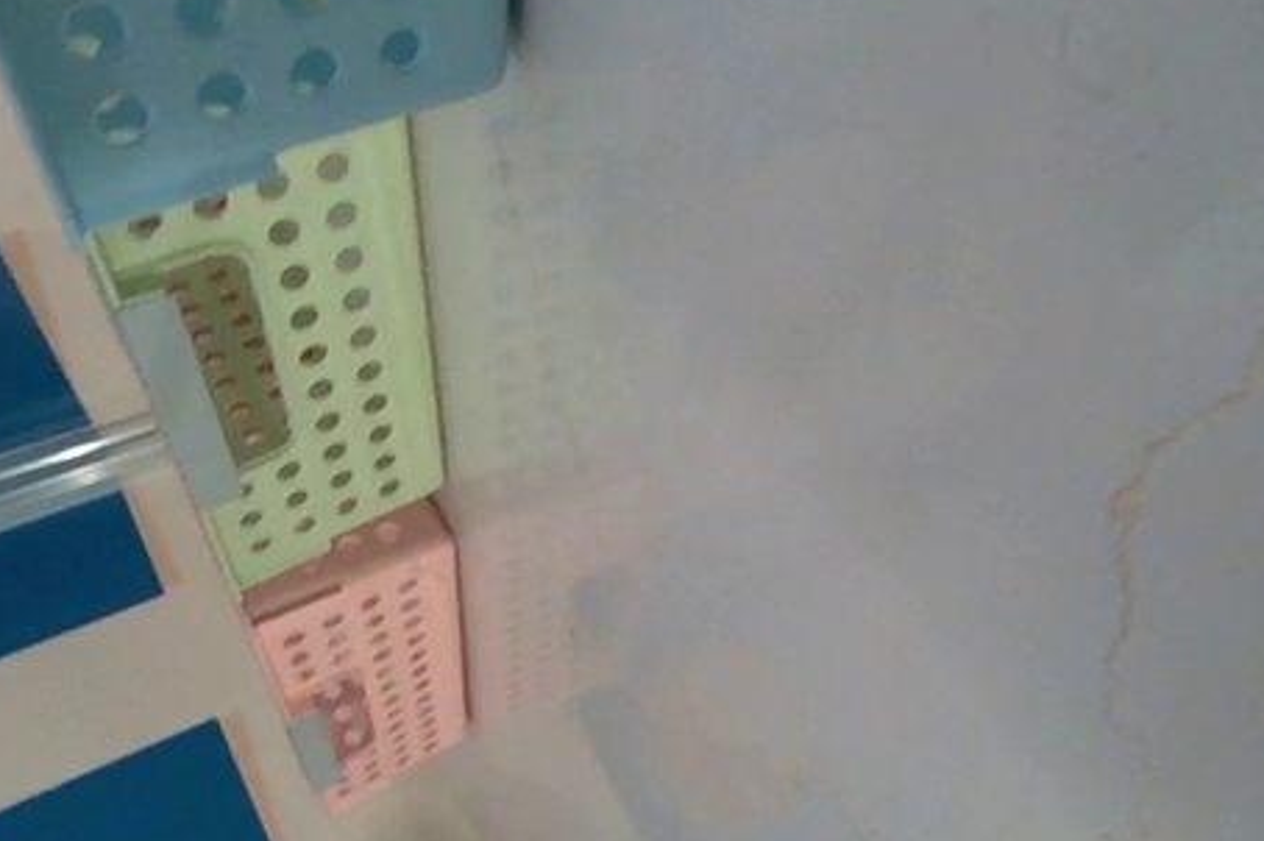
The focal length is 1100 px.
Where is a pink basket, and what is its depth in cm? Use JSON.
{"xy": [360, 630], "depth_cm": 42.8}
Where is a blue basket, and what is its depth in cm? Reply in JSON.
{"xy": [193, 20], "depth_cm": 15.8}
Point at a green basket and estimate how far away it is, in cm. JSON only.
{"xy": [290, 271], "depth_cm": 28.5}
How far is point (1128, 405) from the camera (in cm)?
11.0
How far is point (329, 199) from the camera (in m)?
0.277
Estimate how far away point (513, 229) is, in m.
0.244
